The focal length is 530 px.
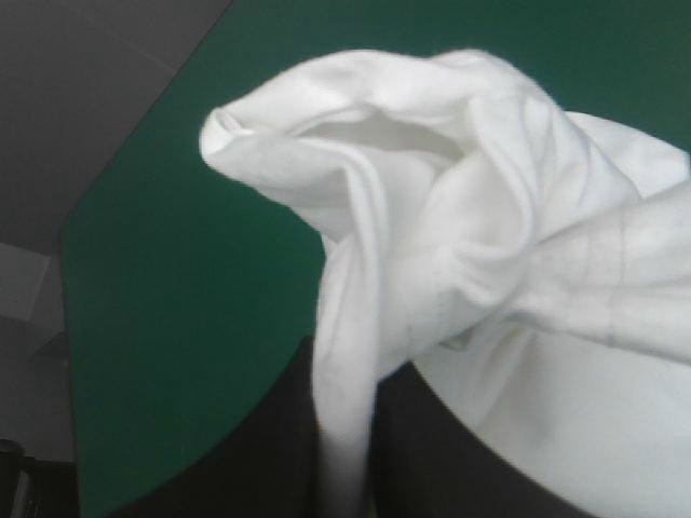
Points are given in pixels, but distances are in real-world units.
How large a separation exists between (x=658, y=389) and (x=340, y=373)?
14.6 cm

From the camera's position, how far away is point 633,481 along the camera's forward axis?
17.7cm

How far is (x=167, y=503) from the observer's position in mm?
60

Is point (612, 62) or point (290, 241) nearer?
point (612, 62)

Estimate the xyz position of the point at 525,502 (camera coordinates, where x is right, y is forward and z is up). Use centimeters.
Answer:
(2.1, 6.2, -3.1)

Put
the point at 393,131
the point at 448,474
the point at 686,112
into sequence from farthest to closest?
the point at 686,112 > the point at 393,131 > the point at 448,474

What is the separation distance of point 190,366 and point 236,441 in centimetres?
37.2

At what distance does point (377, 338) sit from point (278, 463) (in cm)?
2.5

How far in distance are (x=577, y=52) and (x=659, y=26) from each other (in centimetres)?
3.6

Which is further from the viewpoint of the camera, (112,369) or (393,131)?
(112,369)

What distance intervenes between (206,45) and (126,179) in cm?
17.1

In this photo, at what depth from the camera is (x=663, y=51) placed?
0.24 m

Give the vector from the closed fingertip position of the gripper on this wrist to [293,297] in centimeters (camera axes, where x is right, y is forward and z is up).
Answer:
(-3.7, 24.5, -1.2)

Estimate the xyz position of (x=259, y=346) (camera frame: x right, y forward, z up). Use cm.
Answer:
(-6.0, 37.7, -8.0)

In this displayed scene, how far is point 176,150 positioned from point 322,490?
0.50 meters

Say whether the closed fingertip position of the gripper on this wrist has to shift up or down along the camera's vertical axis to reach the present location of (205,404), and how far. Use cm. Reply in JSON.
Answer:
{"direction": "down", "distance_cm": 9.5}

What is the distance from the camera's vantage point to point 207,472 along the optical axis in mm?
68

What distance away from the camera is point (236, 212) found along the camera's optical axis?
1.445 feet

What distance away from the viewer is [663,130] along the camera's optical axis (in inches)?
9.18

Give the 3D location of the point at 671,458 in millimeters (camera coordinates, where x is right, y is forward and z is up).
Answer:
(106, 174, -73)

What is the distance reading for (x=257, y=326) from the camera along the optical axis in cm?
38.4

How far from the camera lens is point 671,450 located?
0.17 m

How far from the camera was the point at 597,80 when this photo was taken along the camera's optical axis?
0.853 feet

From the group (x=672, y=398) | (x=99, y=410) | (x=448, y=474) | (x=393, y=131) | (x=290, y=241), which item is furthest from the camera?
(x=99, y=410)

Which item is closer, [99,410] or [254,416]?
[254,416]

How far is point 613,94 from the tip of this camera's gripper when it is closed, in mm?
205

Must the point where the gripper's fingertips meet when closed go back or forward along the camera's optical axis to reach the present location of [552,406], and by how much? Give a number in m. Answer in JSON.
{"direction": "forward", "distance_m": 0.073}
